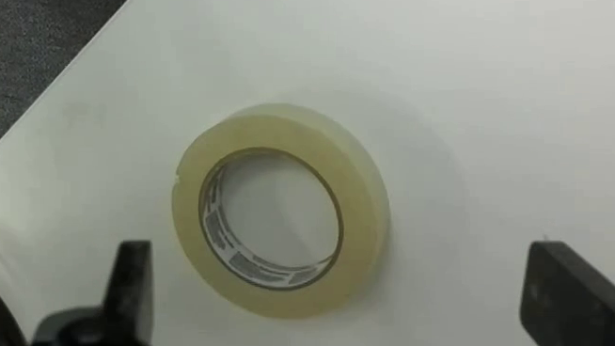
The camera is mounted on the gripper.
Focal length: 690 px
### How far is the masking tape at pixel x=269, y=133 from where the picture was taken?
0.36 m

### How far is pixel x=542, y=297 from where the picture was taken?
0.16 m

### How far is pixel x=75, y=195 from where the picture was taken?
0.43 m

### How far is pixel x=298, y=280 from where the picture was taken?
0.39 m

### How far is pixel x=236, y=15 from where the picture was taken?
0.35 m

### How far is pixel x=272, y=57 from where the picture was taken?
0.36 m

